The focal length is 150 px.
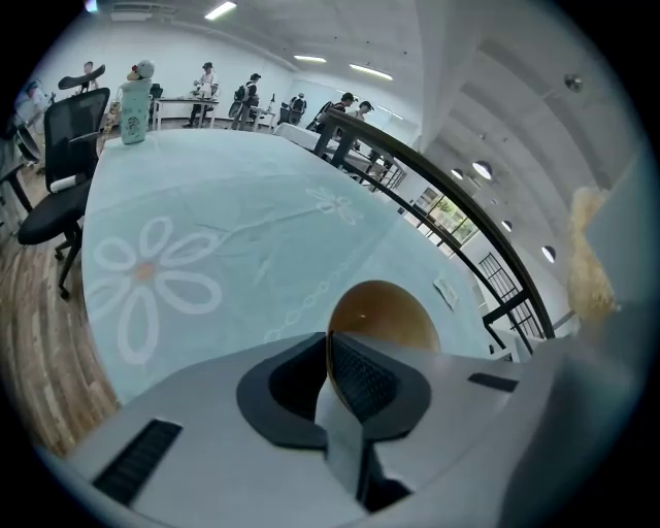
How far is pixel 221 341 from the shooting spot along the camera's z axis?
0.322 feet

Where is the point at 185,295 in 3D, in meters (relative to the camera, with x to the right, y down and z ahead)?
(-0.121, 0.032, 0.104)

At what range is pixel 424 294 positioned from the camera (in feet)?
0.916

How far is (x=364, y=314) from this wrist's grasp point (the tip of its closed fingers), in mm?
39

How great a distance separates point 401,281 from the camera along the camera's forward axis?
0.271 m

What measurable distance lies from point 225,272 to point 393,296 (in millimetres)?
164

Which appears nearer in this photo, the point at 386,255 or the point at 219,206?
the point at 219,206

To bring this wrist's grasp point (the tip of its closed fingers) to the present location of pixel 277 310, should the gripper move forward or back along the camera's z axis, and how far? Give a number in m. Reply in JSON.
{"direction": "forward", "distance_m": 0.028}

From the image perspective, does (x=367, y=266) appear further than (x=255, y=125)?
No

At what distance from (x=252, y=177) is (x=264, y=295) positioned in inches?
10.16

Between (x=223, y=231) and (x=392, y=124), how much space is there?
5494mm

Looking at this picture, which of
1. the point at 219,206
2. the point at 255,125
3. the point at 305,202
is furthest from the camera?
the point at 255,125

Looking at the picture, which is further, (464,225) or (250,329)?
(464,225)

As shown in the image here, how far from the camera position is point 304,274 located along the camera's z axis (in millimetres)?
181

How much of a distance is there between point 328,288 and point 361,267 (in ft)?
0.262

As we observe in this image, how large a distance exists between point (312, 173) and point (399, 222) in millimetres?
338

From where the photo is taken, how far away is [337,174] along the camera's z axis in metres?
0.569

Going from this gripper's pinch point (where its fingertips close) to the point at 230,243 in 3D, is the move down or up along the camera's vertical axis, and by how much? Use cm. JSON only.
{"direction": "up", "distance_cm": 7.0}

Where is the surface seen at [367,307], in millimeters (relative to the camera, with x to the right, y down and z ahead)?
(37, 46, 139)

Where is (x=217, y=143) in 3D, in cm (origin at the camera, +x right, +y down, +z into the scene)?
(-31.7, -33.0, 33.0)

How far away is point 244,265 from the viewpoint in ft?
0.499

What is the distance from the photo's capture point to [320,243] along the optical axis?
0.234 metres

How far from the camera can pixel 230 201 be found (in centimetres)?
20.5

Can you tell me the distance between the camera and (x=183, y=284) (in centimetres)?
10.8

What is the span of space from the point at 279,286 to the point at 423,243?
0.518 meters

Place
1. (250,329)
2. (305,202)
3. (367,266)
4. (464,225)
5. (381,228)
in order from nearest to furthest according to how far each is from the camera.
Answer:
(250,329) < (367,266) < (305,202) < (381,228) < (464,225)

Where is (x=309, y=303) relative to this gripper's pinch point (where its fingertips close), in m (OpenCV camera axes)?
(-0.026, -0.006, 0.049)
